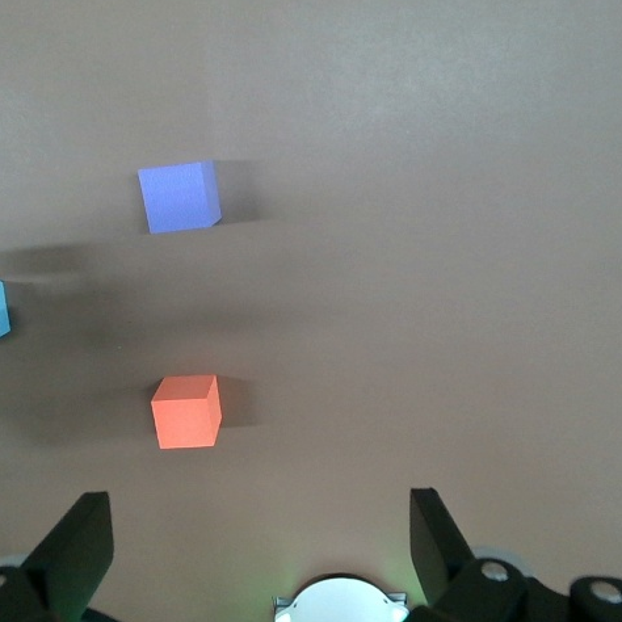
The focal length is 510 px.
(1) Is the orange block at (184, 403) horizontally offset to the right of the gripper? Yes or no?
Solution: No
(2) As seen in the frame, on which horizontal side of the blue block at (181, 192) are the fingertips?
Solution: Right
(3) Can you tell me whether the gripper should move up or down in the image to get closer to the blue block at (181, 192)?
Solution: Up
